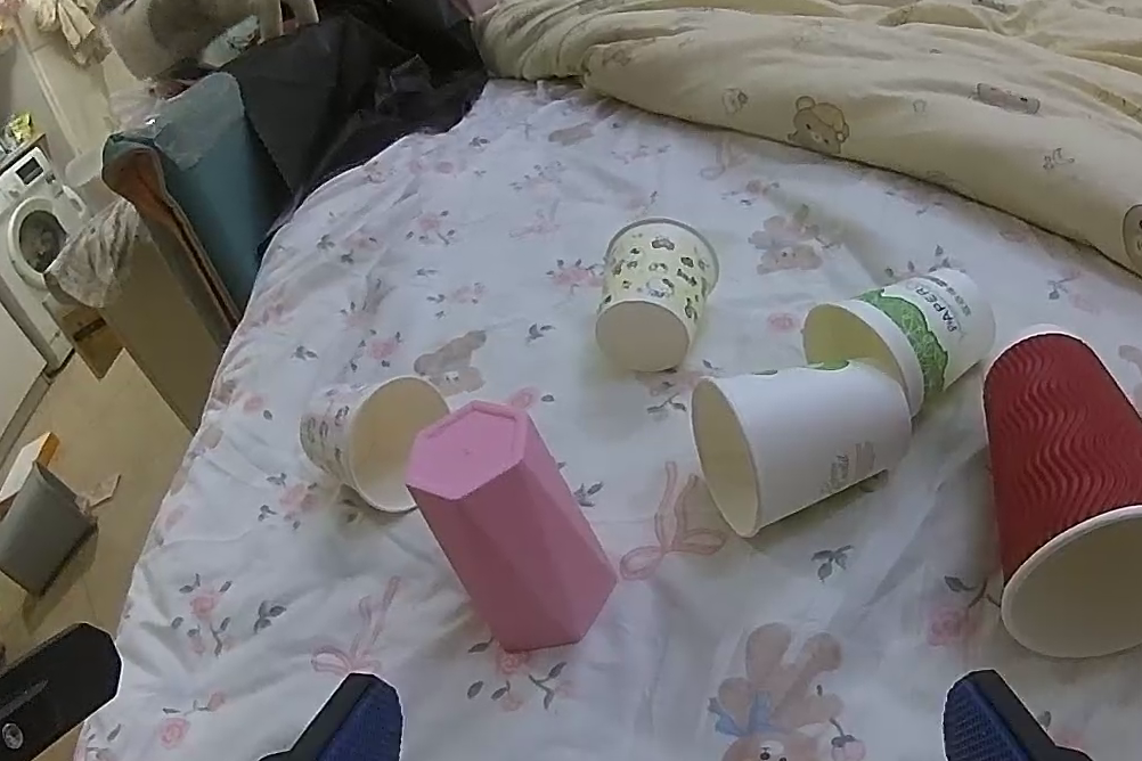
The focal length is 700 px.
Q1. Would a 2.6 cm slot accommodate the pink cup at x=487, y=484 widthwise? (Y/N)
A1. N

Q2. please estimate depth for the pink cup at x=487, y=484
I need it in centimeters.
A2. 24.1 cm

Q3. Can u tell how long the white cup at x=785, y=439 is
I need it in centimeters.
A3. 9.8 cm

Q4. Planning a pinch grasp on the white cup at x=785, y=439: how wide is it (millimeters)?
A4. 57 mm

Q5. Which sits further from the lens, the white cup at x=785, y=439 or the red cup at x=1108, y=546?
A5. the white cup

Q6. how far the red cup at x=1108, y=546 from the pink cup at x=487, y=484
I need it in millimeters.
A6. 216 mm

